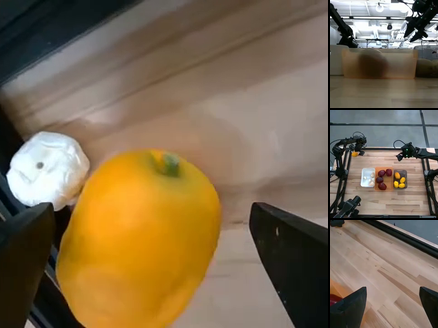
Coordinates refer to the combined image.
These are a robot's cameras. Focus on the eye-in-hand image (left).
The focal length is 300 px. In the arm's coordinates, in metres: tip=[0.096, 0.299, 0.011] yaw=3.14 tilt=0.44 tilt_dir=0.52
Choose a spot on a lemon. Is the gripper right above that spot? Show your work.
Lemon: at (140, 239)
Where the gripper would land: (155, 218)
Offset right in the image ≈ 0.002 m
Offset up in the image ≈ 0.012 m (as if seen from straight overhead; perspective puts the point's pixel below the landing spot)
Image right, in the arm's axes = (cos(yaw), sin(yaw)) = (cos(3.14), sin(3.14)) = (-1.000, 0.002)
Image up, in the arm's axes = (-sin(yaw), cos(yaw)) = (-0.002, -1.000)
Move = offset right * image right + offset up * image up = 0.002 * (-1.000, 0.002) + 0.012 * (-0.002, -1.000) = (-0.002, -0.012) m
New position = tip + move = (0.096, 0.299) + (-0.002, -0.012) = (0.094, 0.287) m
Distance to move = sqrt((-0.002)^2 + (-0.012)^2) = 0.012 m
Lined up (within 0.02 m)? 0.012 < 0.02, so yes
